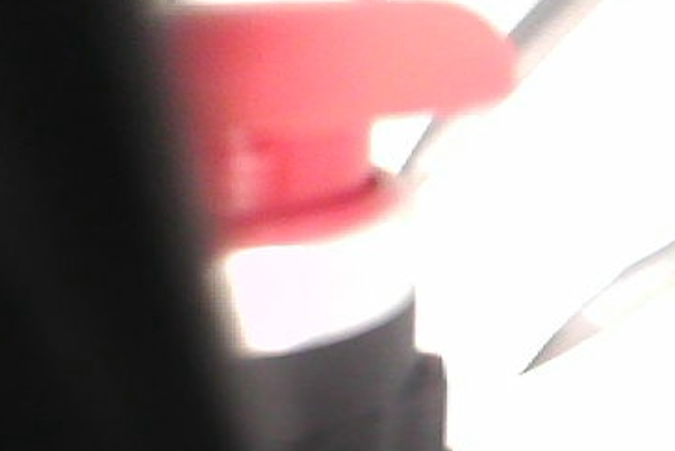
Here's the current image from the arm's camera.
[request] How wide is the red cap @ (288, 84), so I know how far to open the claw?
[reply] 0.6 in
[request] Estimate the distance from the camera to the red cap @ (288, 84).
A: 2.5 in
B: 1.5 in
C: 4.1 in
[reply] A
